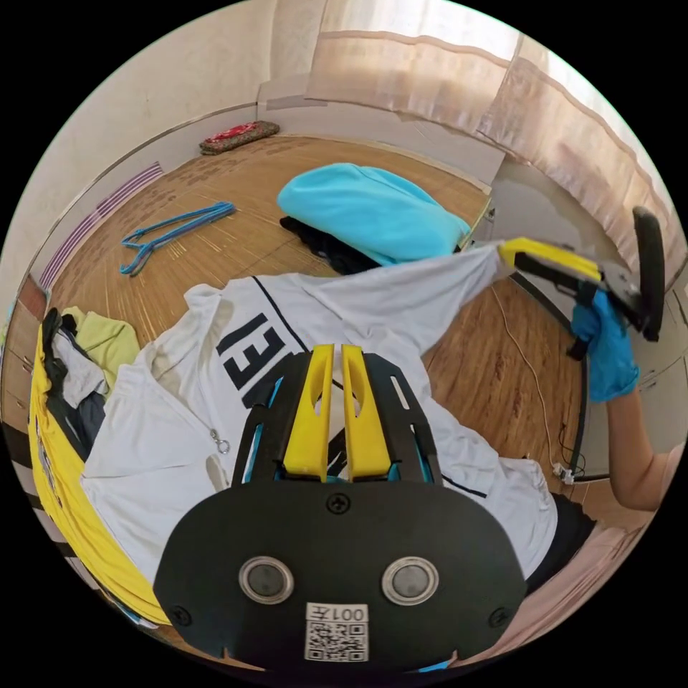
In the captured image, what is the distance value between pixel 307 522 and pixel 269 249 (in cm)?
41.8

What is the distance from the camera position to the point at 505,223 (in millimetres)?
907

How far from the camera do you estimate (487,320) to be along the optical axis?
101.3cm

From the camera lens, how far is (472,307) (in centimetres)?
104.4

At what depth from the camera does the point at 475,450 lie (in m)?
0.184

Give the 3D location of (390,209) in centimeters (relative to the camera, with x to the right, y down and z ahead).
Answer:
(5.7, -18.5, 22.7)

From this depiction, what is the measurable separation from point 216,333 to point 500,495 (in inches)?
15.77

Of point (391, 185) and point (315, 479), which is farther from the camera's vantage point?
point (391, 185)

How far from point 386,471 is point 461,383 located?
3.089 feet

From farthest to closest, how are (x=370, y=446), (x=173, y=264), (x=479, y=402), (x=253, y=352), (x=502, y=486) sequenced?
(x=479, y=402)
(x=173, y=264)
(x=253, y=352)
(x=502, y=486)
(x=370, y=446)

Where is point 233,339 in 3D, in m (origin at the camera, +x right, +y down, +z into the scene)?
(-0.152, -0.014, 0.248)

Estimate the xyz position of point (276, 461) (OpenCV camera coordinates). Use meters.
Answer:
(-0.025, 0.039, 0.062)

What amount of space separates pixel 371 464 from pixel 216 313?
281mm

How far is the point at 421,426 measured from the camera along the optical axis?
7.5 cm

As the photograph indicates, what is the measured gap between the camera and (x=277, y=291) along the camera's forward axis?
274mm

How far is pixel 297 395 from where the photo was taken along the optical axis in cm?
8.6

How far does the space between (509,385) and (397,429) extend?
1.157 m

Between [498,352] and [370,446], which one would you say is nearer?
[370,446]

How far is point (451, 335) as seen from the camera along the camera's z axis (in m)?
0.943

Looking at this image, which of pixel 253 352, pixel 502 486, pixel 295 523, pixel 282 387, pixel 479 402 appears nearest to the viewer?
pixel 295 523

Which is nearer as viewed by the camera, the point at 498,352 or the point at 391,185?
the point at 391,185

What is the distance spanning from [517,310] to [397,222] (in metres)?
1.406

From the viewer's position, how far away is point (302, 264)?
33.3cm
